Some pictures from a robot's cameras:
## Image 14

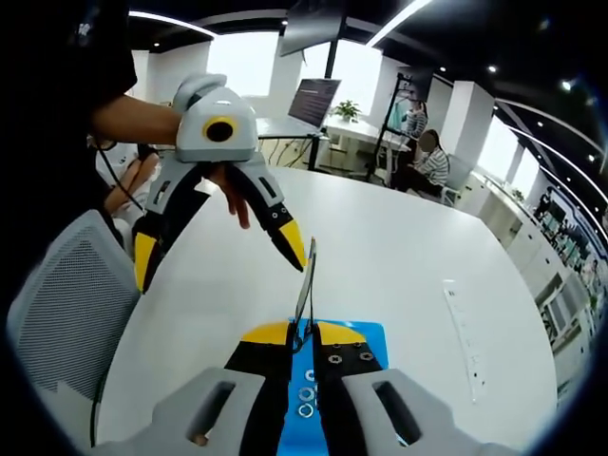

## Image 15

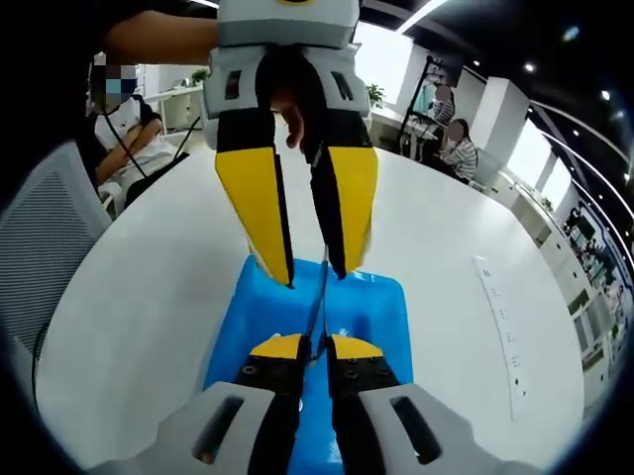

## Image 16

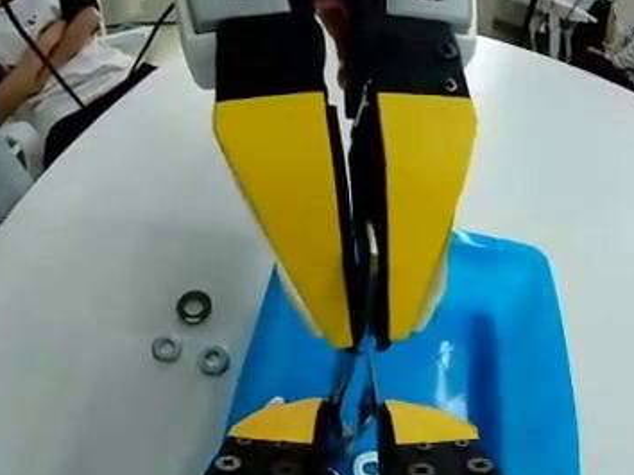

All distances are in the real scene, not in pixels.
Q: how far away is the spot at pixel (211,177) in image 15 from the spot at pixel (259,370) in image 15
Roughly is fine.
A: distance from the spot at pixel (259,370) in image 15 to the spot at pixel (211,177) in image 15 is roughly 326 mm
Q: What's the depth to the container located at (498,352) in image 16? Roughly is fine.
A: The container located at (498,352) in image 16 lies at roughly 170 mm from the camera.
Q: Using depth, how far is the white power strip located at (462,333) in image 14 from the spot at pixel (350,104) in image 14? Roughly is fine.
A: Measured point to point, the white power strip located at (462,333) in image 14 and the spot at pixel (350,104) in image 14 are 3082 mm apart.
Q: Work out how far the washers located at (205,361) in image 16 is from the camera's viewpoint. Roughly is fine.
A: The distance between the lens and the washers located at (205,361) in image 16 is 172 mm.
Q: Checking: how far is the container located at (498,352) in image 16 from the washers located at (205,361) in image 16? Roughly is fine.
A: The distance from the container located at (498,352) in image 16 to the washers located at (205,361) in image 16 is 146 mm.
